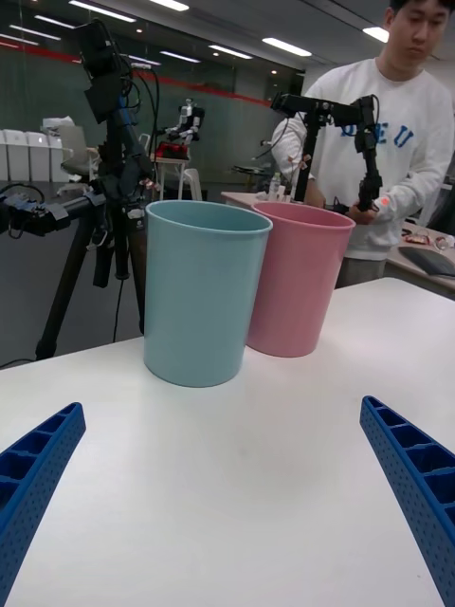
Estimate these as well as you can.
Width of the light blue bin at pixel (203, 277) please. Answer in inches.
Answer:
5.2
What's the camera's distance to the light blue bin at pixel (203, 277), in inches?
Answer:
15.7
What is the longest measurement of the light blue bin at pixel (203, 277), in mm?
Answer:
246
